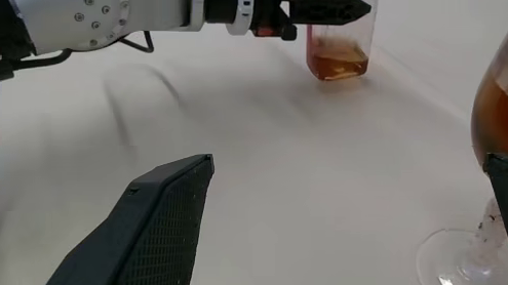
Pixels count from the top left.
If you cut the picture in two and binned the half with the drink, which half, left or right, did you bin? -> Right.
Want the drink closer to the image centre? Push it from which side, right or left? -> Right.
